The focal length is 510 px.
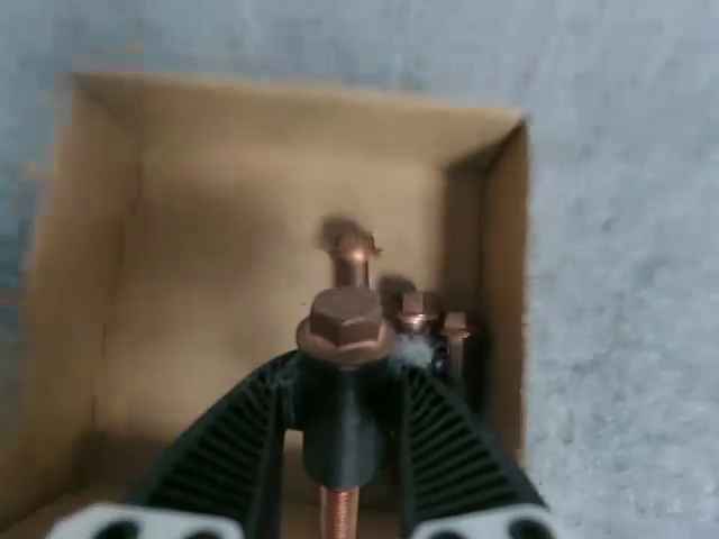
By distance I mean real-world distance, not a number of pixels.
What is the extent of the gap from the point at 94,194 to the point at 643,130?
230mm

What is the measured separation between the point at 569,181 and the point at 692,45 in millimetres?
95

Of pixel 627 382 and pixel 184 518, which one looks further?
pixel 627 382

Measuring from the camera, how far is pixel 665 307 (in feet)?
0.701

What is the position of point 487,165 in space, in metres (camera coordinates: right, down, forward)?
(0.048, -0.044, 0.215)

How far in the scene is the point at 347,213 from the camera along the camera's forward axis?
217 millimetres

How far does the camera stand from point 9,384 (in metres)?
0.202

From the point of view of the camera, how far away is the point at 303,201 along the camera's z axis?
21.7 cm

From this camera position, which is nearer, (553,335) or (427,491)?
(427,491)

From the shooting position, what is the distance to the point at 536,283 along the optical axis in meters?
0.215

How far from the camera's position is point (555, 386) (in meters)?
0.206

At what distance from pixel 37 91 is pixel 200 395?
6.12 inches

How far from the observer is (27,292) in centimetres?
15.7

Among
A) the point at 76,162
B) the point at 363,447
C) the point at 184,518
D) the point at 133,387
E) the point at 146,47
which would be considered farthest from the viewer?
the point at 146,47

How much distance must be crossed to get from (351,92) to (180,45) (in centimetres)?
11.0

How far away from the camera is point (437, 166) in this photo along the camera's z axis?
0.726 ft

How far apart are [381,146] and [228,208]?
0.070 metres

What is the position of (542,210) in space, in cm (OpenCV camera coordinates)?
(7.4, -2.6, 22.1)

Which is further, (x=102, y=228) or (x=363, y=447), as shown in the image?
(x=102, y=228)

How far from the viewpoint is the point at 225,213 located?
216mm

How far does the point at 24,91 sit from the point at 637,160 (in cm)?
27.6

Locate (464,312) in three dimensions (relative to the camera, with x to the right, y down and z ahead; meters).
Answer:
(0.038, 0.018, 0.207)

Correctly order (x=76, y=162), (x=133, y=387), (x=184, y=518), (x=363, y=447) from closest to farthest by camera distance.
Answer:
(x=184, y=518)
(x=363, y=447)
(x=76, y=162)
(x=133, y=387)
